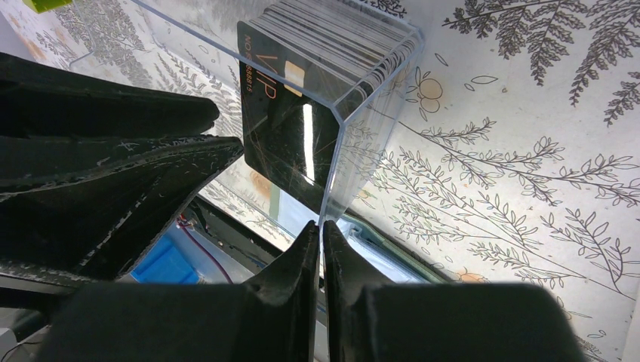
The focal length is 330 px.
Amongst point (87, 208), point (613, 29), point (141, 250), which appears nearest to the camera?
point (613, 29)

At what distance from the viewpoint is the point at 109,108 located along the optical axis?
124 mm

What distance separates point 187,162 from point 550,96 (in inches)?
5.42

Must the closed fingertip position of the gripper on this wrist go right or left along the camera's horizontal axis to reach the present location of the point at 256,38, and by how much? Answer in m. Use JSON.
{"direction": "left", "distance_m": 0.023}

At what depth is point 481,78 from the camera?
0.408 feet

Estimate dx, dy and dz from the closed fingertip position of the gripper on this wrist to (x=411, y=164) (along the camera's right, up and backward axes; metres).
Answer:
(0.048, 0.029, -0.026)

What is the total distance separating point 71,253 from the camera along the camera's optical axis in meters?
0.115

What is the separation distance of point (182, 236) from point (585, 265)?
706 millimetres

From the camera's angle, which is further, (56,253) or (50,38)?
(50,38)

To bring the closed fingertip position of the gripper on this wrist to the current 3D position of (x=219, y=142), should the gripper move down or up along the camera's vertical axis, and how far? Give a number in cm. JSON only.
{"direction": "up", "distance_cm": 3.6}

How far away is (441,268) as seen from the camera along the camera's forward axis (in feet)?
0.723

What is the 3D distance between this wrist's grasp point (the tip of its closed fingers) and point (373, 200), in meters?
0.075

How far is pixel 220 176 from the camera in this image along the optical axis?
352mm

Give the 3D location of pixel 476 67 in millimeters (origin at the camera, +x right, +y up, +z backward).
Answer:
(58, 44, -123)

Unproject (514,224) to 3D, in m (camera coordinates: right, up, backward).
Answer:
(0.095, -0.020, -0.160)

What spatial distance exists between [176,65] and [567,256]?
0.283 m

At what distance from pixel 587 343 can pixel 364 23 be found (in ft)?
0.694

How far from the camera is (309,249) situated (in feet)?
0.343

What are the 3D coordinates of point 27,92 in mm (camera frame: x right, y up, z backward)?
(-95, 30, -104)

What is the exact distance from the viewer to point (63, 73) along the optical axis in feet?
0.381

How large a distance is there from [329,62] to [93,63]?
0.368 meters

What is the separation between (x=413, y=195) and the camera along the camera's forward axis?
0.191 m

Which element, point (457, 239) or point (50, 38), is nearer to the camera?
point (457, 239)

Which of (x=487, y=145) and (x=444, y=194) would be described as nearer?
(x=487, y=145)

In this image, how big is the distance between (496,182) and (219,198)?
325 millimetres

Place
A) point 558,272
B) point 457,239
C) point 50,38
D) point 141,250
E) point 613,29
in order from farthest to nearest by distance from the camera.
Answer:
point 50,38 > point 457,239 > point 558,272 > point 141,250 > point 613,29

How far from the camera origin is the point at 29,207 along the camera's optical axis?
0.101 meters
